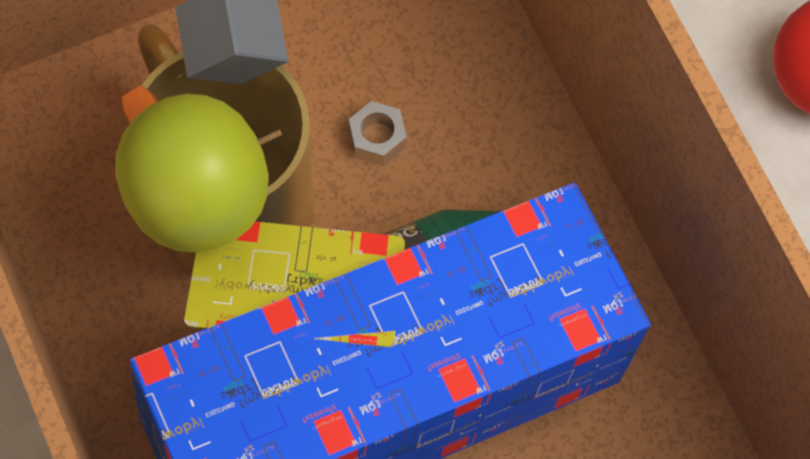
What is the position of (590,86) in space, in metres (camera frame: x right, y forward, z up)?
(0.089, 0.923, 0.068)

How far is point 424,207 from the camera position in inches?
37.13

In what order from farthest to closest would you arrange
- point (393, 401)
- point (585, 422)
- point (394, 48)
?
point (394, 48)
point (585, 422)
point (393, 401)

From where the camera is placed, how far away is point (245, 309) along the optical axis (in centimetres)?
79.1

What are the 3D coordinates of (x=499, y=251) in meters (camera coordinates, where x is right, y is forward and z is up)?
(0.039, 0.807, -0.009)

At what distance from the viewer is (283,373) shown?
778mm

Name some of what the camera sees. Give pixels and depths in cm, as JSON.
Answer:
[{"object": "nut", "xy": [382, 118], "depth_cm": 95.1}, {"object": "cube", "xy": [230, 38], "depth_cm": 81.7}]

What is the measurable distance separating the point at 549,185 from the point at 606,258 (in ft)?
0.472

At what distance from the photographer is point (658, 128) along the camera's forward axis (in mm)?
850

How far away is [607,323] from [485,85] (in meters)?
0.206

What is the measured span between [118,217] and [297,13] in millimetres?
139

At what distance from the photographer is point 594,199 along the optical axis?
946 mm

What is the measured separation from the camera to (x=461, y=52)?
973 millimetres

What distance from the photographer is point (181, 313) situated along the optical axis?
0.922m

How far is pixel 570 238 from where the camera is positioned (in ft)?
2.663

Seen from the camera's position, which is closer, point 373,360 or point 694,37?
point 373,360

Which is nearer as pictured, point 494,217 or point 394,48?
point 494,217

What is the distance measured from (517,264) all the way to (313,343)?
0.302ft
